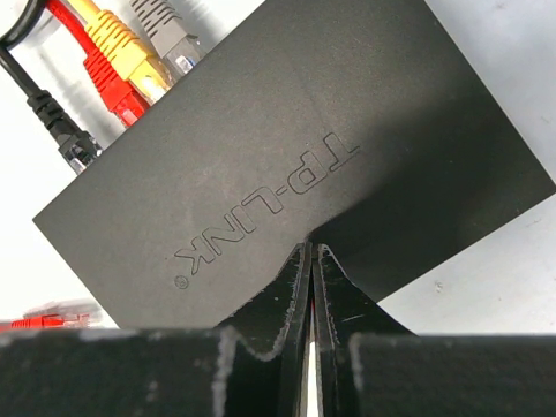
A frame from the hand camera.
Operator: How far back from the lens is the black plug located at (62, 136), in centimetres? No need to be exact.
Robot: about 18 centimetres
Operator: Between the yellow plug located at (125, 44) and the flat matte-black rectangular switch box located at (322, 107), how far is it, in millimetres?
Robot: about 74 millimetres
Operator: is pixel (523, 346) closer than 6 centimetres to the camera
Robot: yes
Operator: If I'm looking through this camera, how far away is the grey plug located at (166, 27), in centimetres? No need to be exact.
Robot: about 16 centimetres
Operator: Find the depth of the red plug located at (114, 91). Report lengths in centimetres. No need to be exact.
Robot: about 17 centimetres
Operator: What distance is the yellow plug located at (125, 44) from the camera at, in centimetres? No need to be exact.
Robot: about 16 centimetres
